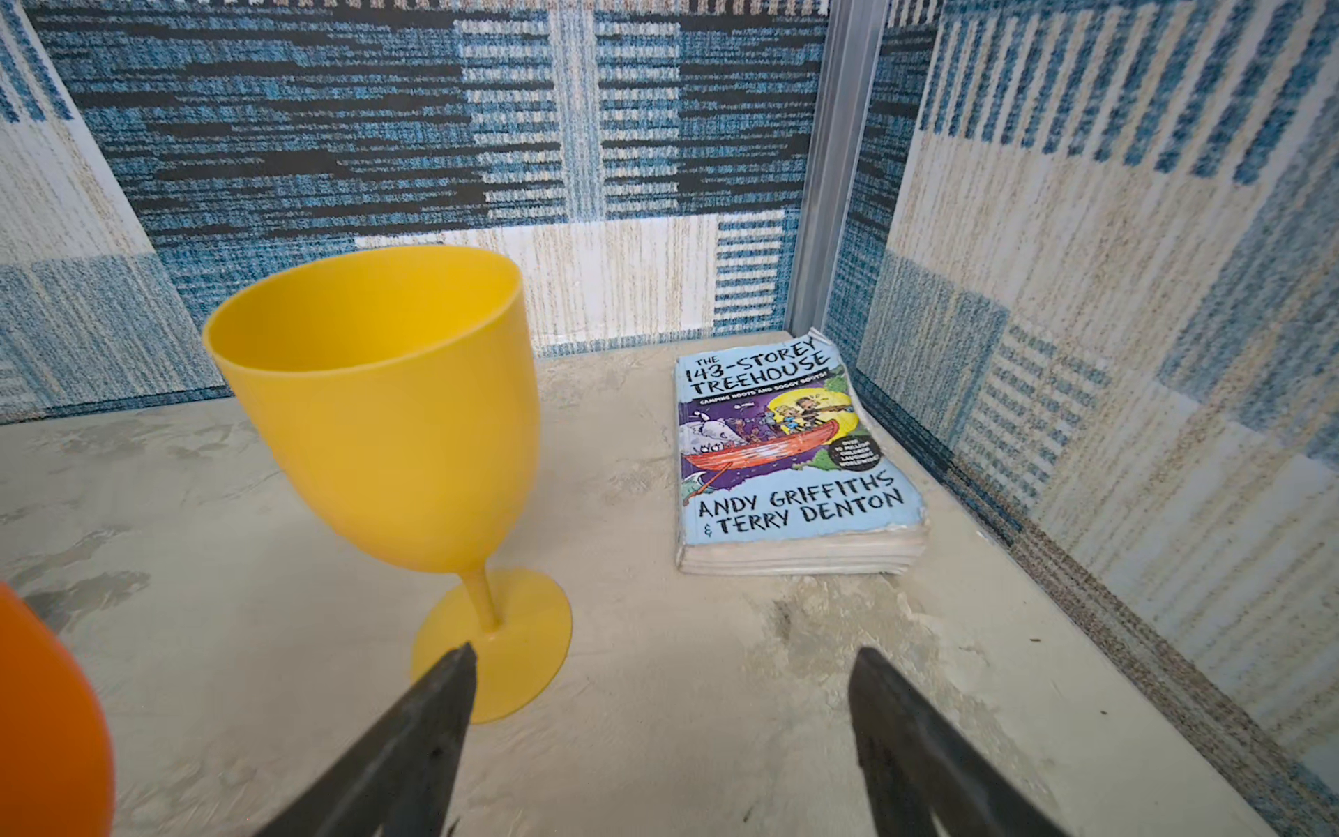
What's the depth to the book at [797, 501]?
Depth: 26.5cm.
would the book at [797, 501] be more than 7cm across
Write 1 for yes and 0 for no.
1
